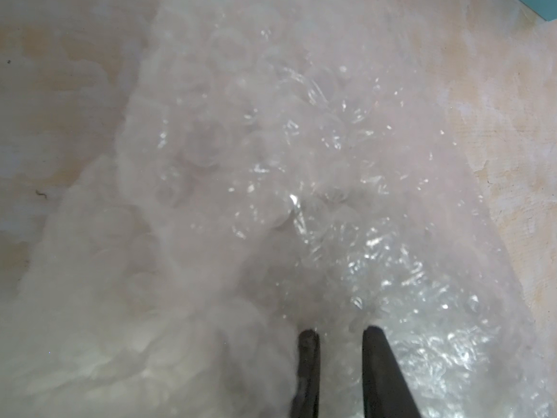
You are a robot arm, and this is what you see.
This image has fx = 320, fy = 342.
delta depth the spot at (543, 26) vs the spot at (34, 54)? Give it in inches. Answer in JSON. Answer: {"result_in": 6.2}
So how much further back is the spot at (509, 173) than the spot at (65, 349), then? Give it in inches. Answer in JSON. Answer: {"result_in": 5.0}
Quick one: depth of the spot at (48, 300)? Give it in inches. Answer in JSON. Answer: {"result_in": 5.8}
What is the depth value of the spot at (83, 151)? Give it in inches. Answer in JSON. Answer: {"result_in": 5.7}
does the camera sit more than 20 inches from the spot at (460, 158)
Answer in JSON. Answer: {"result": false}
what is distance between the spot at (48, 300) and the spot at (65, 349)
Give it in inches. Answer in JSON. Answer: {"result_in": 0.8}
